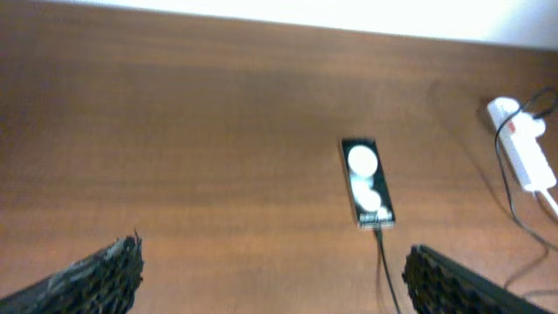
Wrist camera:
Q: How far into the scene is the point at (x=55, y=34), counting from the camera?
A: Around 52.6 cm.
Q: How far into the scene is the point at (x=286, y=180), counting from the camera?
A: Around 48.5 cm.
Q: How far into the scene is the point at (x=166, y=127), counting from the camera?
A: Around 48.7 cm.
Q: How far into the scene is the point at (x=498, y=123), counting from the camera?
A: Around 62.0 cm.
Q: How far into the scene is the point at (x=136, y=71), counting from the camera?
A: Around 52.4 cm.
